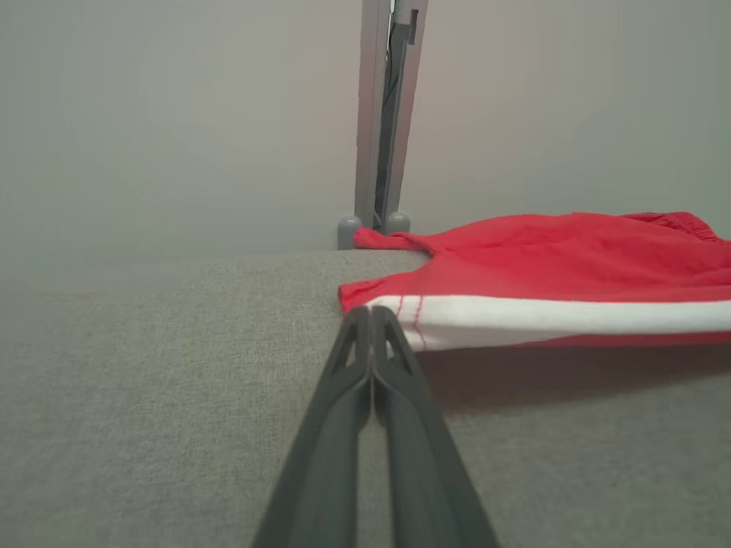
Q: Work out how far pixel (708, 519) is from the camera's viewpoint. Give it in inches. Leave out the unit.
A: 5.3
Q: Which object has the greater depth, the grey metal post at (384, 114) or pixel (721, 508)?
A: grey metal post at (384, 114)
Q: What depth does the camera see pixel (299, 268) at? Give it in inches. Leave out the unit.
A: 10.5
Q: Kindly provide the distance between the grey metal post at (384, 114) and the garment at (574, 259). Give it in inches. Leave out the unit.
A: 12.7
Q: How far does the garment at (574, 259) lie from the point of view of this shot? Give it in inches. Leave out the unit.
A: 10.2
